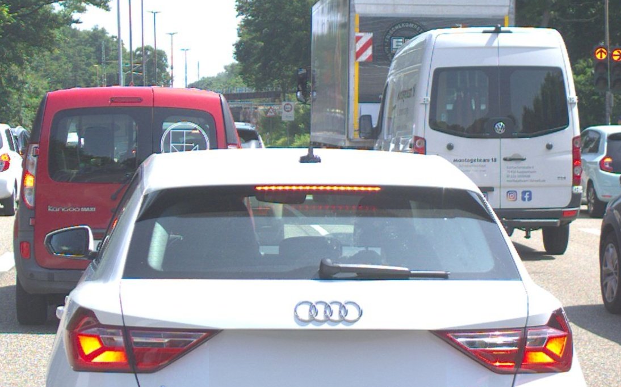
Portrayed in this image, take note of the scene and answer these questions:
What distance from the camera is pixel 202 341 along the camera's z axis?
18.7ft

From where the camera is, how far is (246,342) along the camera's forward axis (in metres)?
5.70

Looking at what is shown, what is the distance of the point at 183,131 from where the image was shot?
13905 mm

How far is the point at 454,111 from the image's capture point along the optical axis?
74.4 ft

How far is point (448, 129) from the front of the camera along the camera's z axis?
22116mm

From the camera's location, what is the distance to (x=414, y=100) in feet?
80.0

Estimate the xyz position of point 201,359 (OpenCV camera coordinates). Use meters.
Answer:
(-0.32, 0.49, 5.78)

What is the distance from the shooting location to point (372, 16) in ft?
97.8

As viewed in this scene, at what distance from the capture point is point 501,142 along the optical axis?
22084 mm

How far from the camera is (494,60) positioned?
72.7 ft
